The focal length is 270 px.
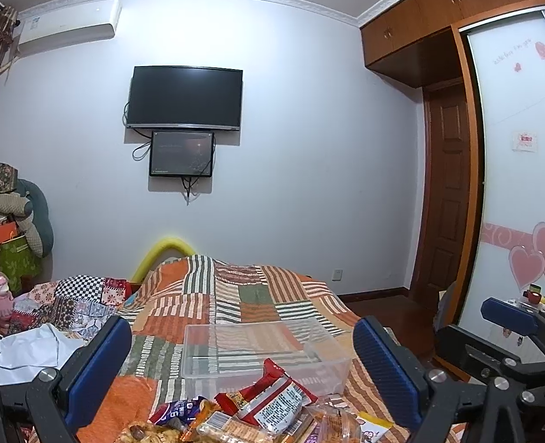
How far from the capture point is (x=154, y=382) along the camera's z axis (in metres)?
0.358

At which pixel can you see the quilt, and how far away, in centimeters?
(199, 304), 71.2 centimeters

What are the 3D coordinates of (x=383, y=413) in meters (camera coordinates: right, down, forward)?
(0.179, 0.281, 0.301)

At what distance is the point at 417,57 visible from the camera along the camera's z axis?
1.511 metres

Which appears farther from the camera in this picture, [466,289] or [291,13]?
[291,13]

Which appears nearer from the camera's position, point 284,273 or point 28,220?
point 284,273

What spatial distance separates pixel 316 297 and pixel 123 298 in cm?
79.0

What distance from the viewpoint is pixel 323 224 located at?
197.2 cm

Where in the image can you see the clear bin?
(264,352)

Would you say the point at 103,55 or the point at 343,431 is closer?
the point at 343,431

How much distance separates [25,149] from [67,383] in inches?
81.64

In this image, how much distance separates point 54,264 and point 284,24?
244.3 centimetres

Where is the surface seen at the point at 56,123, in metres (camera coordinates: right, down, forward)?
(-1.419, -0.709, 1.270)

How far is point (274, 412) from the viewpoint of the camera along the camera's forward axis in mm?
250

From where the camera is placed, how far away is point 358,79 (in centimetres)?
190.4

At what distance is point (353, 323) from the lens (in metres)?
0.685

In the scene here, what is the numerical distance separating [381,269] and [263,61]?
76.52 inches

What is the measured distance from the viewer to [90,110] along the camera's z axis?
134.5 centimetres

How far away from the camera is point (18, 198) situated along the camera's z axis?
1096 mm
